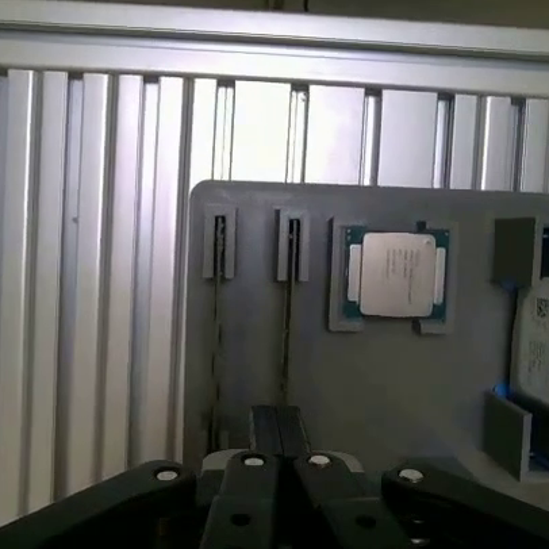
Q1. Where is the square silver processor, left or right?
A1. right

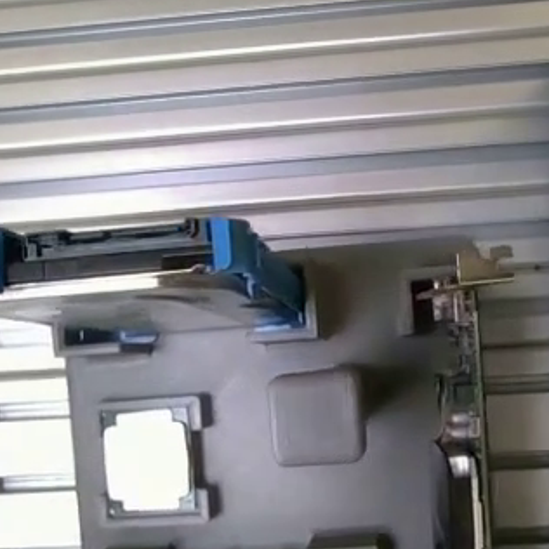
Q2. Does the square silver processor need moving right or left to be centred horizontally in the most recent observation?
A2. right

